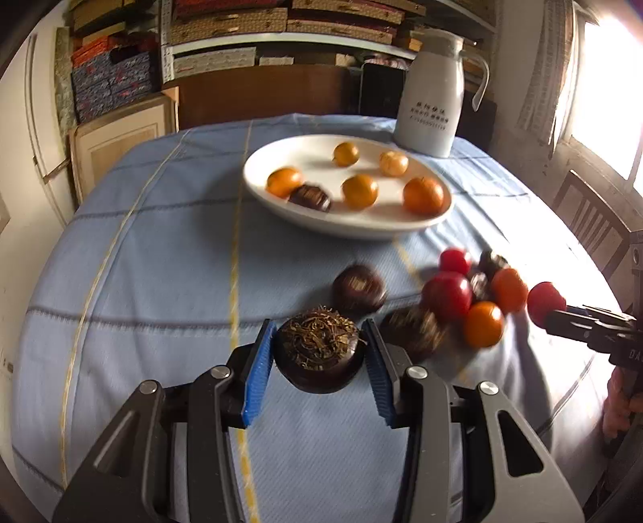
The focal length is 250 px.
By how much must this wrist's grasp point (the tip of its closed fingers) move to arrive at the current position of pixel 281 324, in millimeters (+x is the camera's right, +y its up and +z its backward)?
(-26, -7, -39)

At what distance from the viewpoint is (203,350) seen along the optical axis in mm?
152

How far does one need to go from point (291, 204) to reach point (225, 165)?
189mm

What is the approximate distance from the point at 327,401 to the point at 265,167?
0.882 feet

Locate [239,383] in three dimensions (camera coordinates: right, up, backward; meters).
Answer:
(-0.026, -0.040, -0.073)

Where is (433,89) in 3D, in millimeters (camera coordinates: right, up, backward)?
(230, 348, -361)

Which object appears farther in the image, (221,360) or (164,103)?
(164,103)

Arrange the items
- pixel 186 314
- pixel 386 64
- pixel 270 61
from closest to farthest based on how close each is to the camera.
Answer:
pixel 186 314
pixel 270 61
pixel 386 64

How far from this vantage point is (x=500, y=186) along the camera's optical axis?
1.316ft

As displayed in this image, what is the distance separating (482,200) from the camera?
0.341 meters

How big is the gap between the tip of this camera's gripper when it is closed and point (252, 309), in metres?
0.069

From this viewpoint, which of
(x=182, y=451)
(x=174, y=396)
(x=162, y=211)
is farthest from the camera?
(x=162, y=211)

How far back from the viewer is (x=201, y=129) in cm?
48.7

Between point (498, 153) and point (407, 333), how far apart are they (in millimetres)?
1741

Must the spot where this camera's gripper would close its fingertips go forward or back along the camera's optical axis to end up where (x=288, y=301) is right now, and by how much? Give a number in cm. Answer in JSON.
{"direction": "forward", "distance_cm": 5.6}

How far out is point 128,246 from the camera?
0.695 ft

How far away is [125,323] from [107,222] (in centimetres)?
17.8

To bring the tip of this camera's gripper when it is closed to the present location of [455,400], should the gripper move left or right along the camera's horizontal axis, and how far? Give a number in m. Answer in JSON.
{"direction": "right", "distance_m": 0.048}

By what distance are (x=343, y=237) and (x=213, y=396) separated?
19.8 centimetres

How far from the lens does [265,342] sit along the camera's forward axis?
0.326ft

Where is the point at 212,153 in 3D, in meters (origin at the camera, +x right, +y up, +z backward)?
(-0.187, 0.199, -0.381)

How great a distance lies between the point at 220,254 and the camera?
0.706 feet

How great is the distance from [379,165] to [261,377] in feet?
1.070

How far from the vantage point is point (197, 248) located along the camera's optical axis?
21.9cm

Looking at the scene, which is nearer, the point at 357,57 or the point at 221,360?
the point at 221,360

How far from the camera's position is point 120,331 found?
147 millimetres

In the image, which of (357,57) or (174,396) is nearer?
(174,396)
